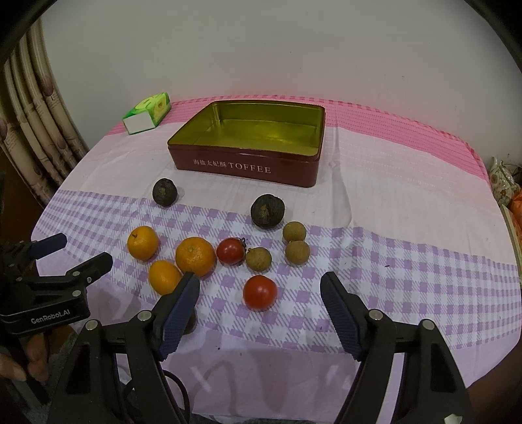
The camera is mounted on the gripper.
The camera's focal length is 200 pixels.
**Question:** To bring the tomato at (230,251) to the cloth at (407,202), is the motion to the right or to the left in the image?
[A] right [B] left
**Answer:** A

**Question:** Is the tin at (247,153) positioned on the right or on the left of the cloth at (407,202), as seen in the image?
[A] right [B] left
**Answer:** B

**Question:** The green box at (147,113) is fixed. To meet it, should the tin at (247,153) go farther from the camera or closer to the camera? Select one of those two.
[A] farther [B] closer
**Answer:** A

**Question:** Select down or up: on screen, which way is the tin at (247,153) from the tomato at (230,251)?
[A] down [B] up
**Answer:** B

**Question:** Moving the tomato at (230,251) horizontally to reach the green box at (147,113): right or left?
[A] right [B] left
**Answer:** B

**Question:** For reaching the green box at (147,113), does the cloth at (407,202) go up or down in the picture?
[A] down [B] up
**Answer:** B

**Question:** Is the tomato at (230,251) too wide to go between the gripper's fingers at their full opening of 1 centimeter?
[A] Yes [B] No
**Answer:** A

